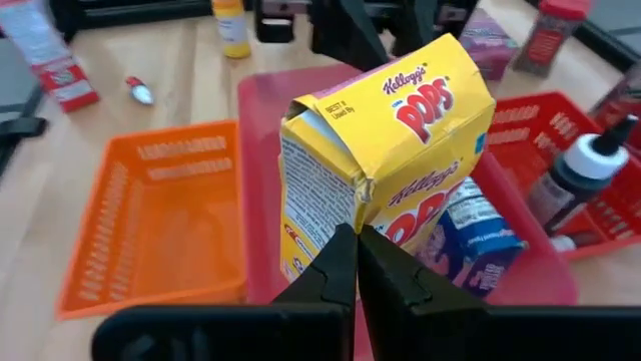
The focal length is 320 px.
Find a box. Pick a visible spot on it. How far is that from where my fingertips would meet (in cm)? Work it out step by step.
Where the fingertips would meet: pixel (353, 237), depth ≈ 10.9 cm
Box: pixel (384, 134), depth ≈ 10.0 cm
Ahead = object depth − fingertip depth = 10.0 − 10.9 = -0.9 cm
Right of the fingertips ≈ 0.9 cm
Down from the fingertips ≈ -3.3 cm
Total distance = √(ahead² + right² + down²) = √((-0.9)² + 0.9² + (-3.3)²) = 3.5 cm
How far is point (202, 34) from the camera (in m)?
0.49
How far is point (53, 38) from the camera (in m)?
0.33
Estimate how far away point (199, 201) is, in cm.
30.0
